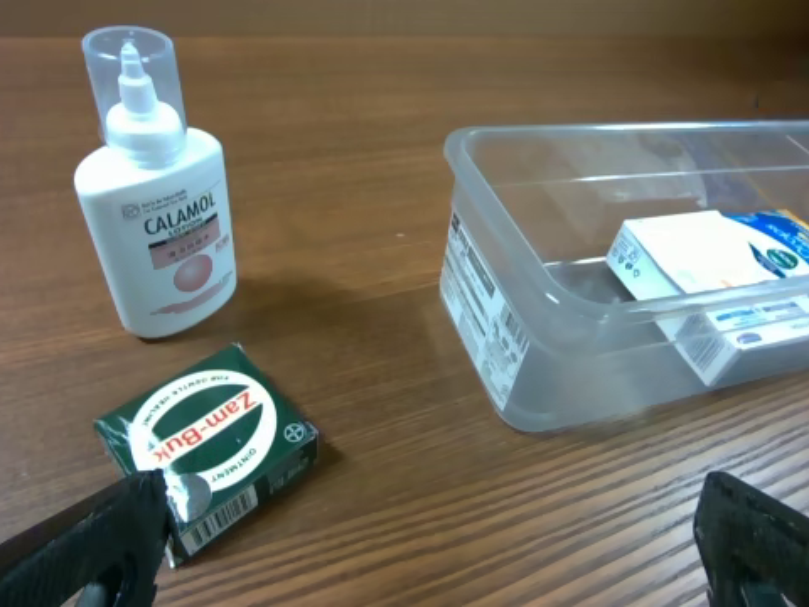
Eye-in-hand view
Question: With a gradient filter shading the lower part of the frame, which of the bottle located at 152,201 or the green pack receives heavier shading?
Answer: the green pack

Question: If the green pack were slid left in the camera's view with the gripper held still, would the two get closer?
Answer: no

